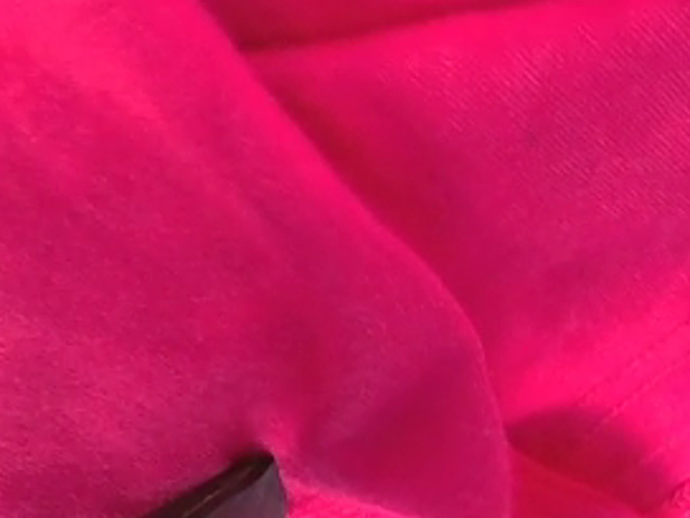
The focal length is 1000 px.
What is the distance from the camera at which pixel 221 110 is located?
4.65 inches

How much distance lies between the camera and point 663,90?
0.124m

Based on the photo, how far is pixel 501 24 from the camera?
0.118 meters

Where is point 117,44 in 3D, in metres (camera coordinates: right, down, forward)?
(-0.023, -0.022, 0.113)

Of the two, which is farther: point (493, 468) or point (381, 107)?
point (493, 468)

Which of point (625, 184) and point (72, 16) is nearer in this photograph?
point (72, 16)

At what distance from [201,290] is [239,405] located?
19mm

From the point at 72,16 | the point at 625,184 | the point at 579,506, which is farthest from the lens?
the point at 579,506

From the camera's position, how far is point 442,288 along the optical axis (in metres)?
0.134

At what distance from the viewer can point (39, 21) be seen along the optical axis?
0.111m

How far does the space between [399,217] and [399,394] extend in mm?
26

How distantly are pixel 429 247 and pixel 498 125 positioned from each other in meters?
0.020

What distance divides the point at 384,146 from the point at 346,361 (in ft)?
0.101

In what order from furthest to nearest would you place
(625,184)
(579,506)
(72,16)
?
1. (579,506)
2. (625,184)
3. (72,16)

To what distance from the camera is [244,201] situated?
4.90 inches

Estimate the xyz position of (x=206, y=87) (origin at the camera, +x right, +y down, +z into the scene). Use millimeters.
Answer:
(-15, -19, 116)

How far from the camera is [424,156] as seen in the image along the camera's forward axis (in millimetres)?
126

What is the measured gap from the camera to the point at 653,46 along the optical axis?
0.398ft

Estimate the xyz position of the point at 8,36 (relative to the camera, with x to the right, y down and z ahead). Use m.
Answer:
(-0.034, -0.022, 0.113)

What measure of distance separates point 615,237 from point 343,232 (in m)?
0.039

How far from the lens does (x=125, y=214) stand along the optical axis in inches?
4.90

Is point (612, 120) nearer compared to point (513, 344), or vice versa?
point (612, 120)

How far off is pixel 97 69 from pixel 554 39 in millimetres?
51
